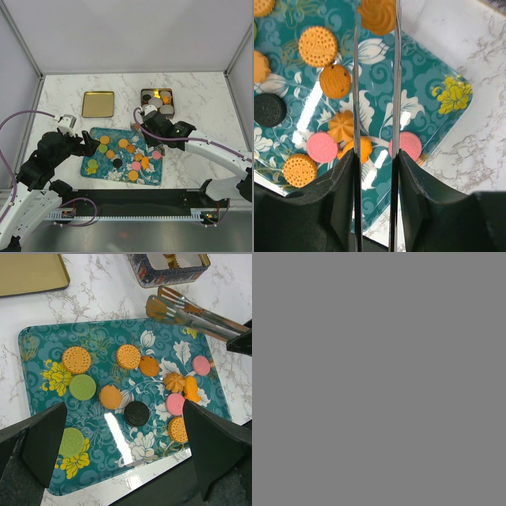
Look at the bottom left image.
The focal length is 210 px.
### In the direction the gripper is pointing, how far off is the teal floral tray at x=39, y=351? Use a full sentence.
Counting only the direction the gripper points, the teal floral tray at x=39, y=351 is ahead of the jaw tips by 17.3cm.

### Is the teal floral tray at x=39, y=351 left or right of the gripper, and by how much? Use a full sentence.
The off-center distance of the teal floral tray at x=39, y=351 from the gripper centerline is 14.1cm to the left.

